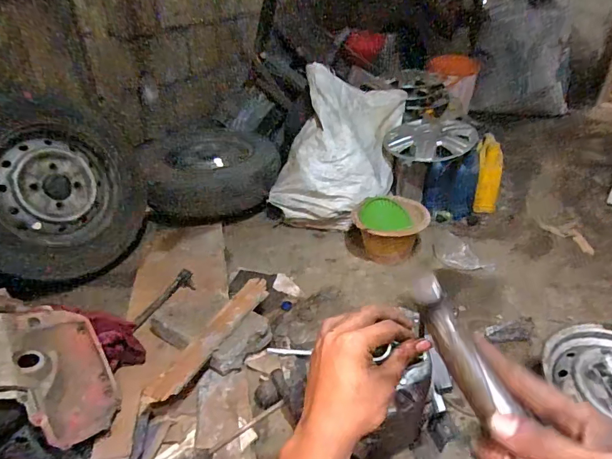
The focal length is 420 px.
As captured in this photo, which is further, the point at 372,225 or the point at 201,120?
the point at 201,120

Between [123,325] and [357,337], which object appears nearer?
[357,337]

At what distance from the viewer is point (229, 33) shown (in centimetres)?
182.8

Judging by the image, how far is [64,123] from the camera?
1.34 meters

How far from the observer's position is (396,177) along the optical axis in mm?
1641

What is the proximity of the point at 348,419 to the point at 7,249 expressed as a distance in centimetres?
114.3

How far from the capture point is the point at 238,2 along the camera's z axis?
181.1 cm

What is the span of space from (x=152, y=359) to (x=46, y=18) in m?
1.05

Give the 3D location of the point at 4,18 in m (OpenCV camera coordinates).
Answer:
(-0.816, -0.576, 1.237)

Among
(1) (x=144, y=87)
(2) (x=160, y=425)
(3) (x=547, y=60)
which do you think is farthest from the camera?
(3) (x=547, y=60)

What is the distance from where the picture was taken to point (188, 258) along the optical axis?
1.48m

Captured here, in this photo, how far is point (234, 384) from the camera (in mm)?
1014

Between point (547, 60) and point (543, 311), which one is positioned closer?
point (543, 311)

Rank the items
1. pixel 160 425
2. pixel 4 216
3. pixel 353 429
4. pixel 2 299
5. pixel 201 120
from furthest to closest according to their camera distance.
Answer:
pixel 201 120
pixel 4 216
pixel 2 299
pixel 160 425
pixel 353 429

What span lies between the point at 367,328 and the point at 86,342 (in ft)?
2.58

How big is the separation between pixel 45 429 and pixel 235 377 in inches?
14.68

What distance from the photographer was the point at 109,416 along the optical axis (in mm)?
915

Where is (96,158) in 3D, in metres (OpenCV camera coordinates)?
(-0.656, -0.226, 1.406)

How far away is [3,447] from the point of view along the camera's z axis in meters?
0.79

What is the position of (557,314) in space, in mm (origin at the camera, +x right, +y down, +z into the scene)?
(741, 250, 1183)

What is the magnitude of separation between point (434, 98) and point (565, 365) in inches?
50.67

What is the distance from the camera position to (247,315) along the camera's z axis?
106.8cm

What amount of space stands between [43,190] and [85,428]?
2.280 ft
